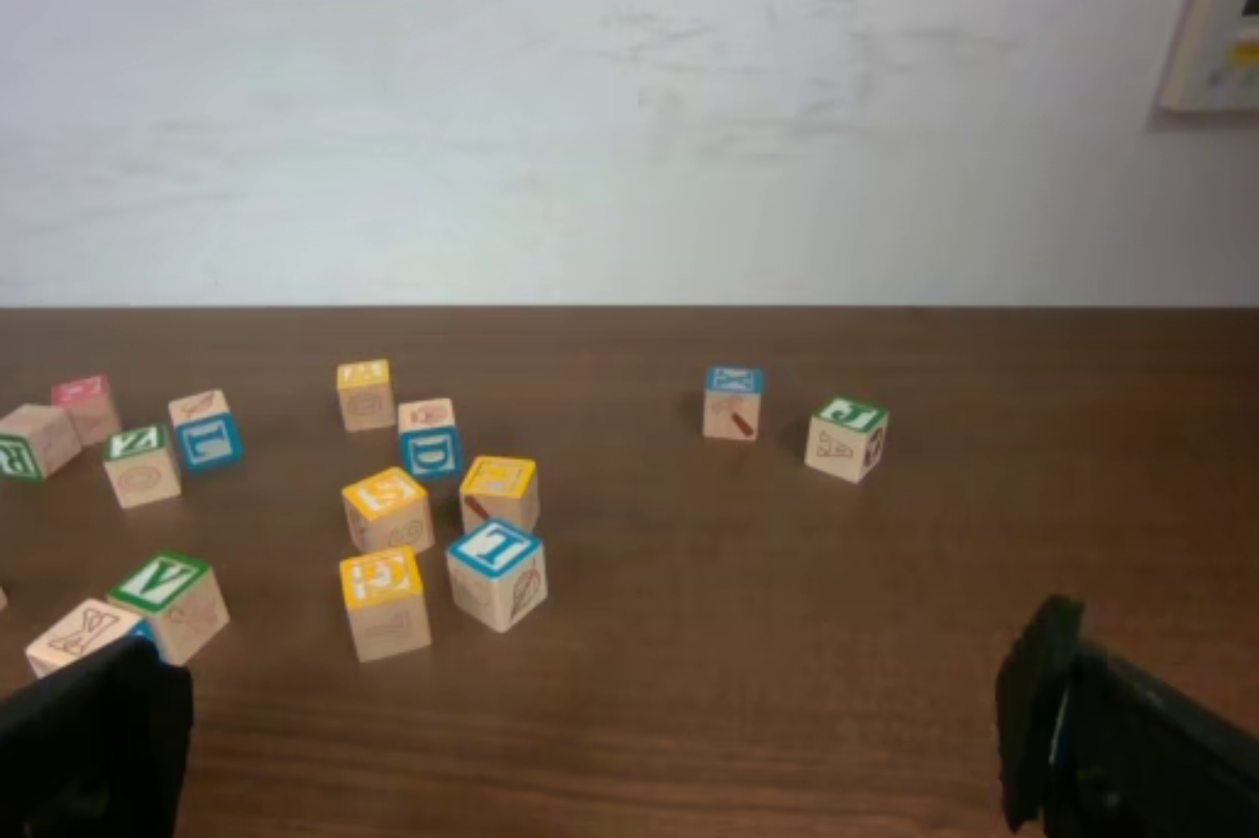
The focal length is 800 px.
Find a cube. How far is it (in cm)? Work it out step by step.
Position in the image: (497, 555)
Endpoints: (457, 605), (539, 539)
Apparent size = sqrt((539 - 457)^2 + (605 - 539)^2) = 105 px
Actual size ≈ 4.5 cm
Depth = focal length * actual size / apparent size = 800 * 4.5 / 105 = 34.3 cm
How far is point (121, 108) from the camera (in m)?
0.591
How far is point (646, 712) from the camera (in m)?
0.294
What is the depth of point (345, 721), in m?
0.296
